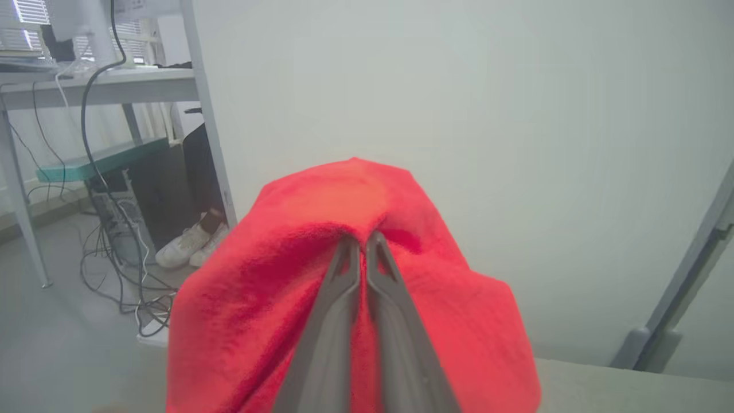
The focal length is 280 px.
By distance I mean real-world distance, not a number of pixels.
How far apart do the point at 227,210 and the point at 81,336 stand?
0.776 meters

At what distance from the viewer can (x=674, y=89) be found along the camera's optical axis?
41.6 centimetres

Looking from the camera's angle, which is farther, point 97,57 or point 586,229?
point 97,57

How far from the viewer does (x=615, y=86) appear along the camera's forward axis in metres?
0.432

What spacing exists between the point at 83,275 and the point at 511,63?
5.651ft

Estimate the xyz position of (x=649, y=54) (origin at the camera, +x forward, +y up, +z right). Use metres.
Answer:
(0.405, 0.253, 0.438)

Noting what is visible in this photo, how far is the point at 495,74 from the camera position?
45.8cm

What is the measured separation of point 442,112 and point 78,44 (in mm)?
890

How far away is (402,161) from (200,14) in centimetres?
44.8

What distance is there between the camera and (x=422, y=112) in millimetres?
502

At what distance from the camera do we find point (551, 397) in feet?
1.112

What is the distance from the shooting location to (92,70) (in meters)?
0.613

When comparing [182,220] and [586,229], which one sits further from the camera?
[182,220]

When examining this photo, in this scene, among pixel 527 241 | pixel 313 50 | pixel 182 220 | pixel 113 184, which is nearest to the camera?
pixel 313 50

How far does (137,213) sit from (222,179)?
78.4cm

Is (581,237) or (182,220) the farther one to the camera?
(182,220)

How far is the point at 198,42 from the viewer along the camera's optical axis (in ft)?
1.659

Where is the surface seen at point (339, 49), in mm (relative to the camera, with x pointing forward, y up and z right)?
(482, 293, -46)

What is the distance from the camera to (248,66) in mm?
513

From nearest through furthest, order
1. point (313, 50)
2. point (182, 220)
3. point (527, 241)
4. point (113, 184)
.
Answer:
point (313, 50), point (527, 241), point (113, 184), point (182, 220)

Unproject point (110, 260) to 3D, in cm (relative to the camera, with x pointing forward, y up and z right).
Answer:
(121.6, -19.1, -114.6)

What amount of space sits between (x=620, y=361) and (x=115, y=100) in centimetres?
138.2

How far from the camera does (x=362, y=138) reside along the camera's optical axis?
542 millimetres
